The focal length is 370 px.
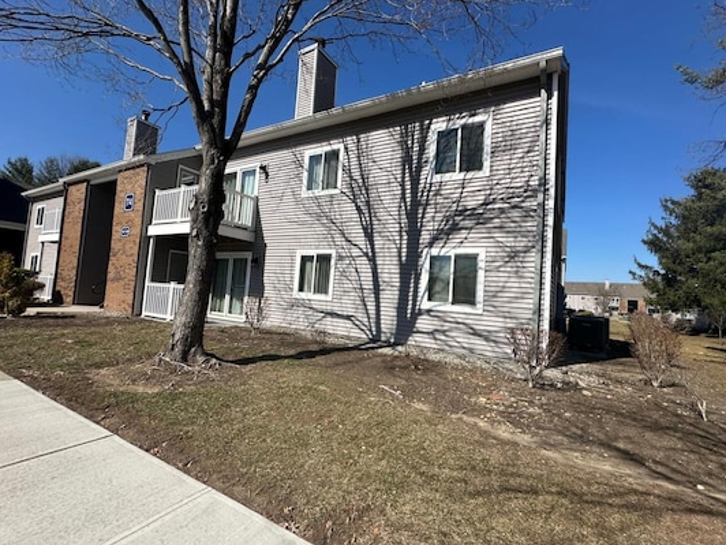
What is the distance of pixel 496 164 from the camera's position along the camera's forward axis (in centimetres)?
864

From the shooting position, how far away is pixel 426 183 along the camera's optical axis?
961 centimetres

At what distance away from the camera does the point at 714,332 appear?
24905 mm

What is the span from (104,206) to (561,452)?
20.1 meters

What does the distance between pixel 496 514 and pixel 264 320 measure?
9659 mm

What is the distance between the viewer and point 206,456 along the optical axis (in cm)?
346

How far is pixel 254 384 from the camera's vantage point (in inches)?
222

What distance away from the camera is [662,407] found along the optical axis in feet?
19.4

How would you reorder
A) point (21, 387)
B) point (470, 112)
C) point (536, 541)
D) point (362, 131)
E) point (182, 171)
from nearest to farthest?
point (536, 541), point (21, 387), point (470, 112), point (362, 131), point (182, 171)

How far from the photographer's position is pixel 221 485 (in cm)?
302

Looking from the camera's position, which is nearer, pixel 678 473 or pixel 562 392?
pixel 678 473

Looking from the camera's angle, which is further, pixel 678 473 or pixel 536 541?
pixel 678 473

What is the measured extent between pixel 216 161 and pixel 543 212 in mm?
6612

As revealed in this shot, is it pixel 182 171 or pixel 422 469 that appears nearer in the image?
pixel 422 469

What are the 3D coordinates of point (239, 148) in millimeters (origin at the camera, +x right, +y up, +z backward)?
(-4619, 4633, -13738)

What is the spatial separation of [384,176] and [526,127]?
3.66 metres

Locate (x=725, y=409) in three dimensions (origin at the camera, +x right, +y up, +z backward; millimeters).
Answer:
(5920, -2231, -6245)

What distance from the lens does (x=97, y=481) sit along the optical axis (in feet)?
9.53

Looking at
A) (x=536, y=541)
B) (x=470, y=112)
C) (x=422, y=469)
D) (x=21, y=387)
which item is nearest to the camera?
(x=536, y=541)

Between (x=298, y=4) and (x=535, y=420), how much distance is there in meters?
7.81

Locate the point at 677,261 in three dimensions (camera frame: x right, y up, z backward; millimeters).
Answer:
(20501, 725, -24846)

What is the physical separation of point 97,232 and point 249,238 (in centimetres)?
948

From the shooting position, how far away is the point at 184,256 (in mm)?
14896
